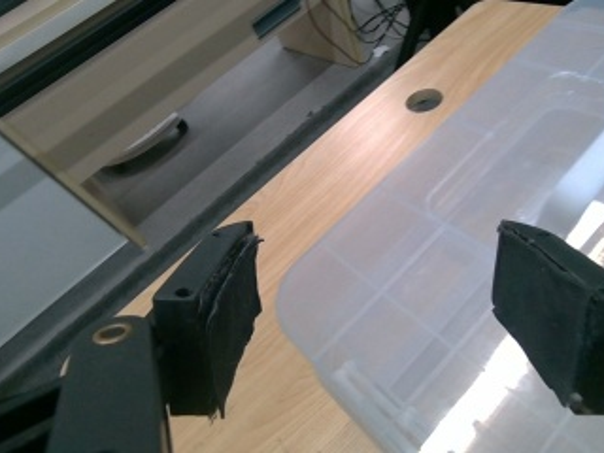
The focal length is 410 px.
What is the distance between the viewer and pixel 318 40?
1.781 meters

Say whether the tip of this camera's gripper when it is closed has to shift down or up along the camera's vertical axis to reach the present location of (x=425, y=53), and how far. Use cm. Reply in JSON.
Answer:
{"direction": "up", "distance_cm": 26.7}

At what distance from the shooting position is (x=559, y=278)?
0.240ft

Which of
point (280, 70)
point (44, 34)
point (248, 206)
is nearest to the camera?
point (248, 206)

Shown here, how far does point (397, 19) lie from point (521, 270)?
1.944 m

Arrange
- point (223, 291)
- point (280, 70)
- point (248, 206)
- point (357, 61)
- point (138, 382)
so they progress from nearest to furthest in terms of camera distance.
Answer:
point (138, 382)
point (223, 291)
point (248, 206)
point (357, 61)
point (280, 70)

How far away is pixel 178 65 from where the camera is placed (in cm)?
134.9

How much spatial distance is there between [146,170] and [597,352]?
6.389ft

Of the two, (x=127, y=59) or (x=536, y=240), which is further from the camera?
(x=127, y=59)

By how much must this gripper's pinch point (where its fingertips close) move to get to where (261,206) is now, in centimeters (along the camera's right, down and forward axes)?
(-6.9, -3.2, 41.8)

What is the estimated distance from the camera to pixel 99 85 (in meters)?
1.247

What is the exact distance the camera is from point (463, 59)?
55.8cm

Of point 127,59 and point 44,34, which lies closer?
point 44,34

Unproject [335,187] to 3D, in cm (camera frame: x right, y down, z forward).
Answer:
(4.1, -4.7, 50.0)

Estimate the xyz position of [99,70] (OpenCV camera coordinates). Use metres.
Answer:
(-0.586, -0.452, 1.232)

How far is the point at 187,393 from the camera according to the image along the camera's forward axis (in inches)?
3.01

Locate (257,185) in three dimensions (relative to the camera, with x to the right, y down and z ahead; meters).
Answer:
(-0.158, -0.147, 1.508)

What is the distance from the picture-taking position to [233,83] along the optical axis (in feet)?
6.724

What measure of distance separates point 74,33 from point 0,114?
0.387 metres

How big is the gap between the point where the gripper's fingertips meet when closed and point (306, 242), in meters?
0.352

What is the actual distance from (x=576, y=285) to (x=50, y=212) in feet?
4.810

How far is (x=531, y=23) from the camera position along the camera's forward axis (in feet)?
1.802

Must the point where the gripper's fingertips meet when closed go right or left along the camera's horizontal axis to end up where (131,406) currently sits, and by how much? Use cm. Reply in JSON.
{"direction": "left", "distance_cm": 4.1}

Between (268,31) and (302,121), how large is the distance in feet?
1.151

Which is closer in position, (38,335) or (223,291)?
(223,291)

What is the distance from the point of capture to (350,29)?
161.5cm

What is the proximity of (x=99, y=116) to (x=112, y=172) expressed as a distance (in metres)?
0.722
